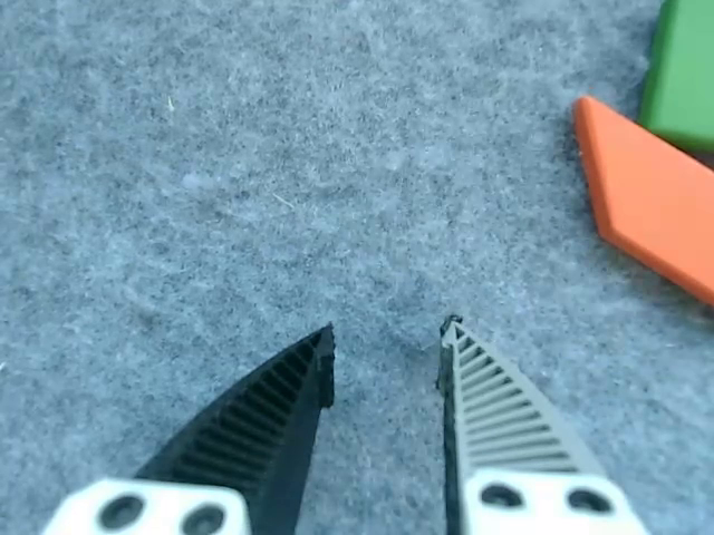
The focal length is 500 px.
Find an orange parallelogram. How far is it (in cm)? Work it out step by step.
Pixel: (650, 190)
Edges: (617, 246), (677, 149)
Size in pixels = √((677 - 617)² + (246 - 149)²) = 114 px
True size ≈ 2.6 cm
Distance = focal length × true size / size in pixels = 500 × 2.6 / 114 = 11.4 cm
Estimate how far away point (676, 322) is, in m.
0.124
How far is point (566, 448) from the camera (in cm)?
8.5
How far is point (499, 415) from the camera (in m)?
0.094
